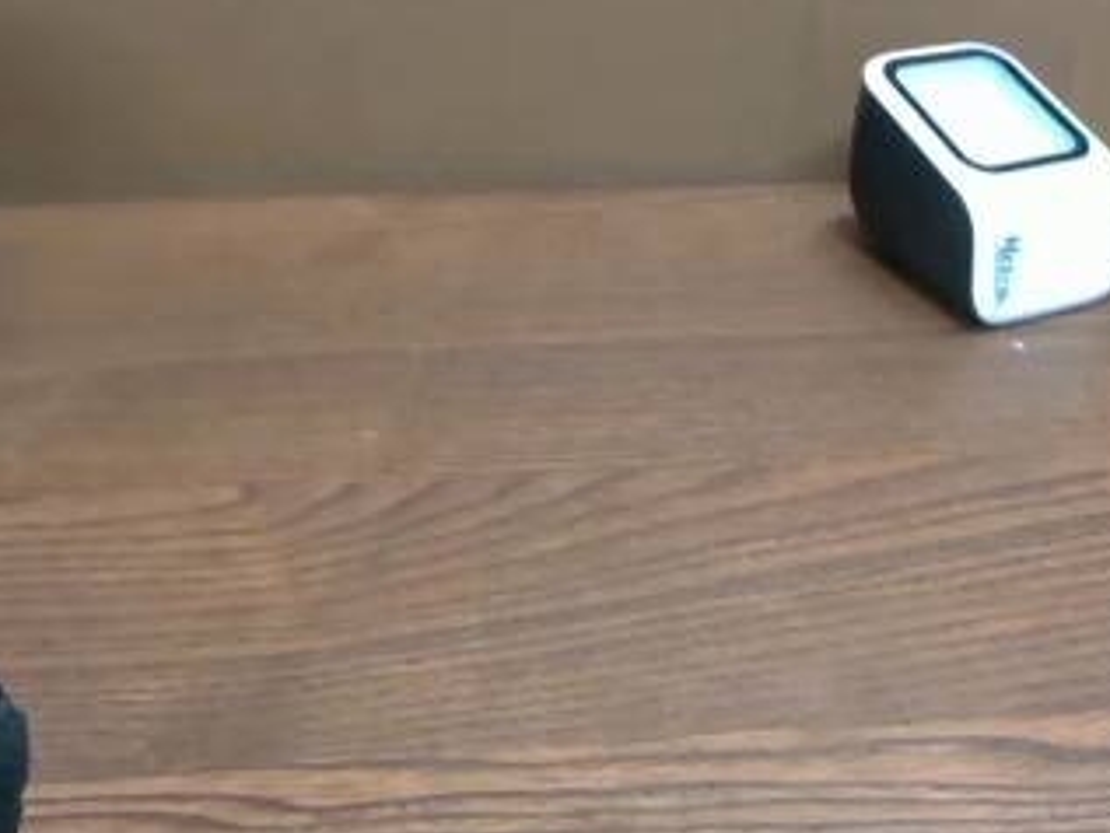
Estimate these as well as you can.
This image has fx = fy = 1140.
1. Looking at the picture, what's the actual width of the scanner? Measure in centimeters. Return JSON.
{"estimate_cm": 14.4}
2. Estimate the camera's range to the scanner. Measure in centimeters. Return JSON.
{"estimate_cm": 48.0}
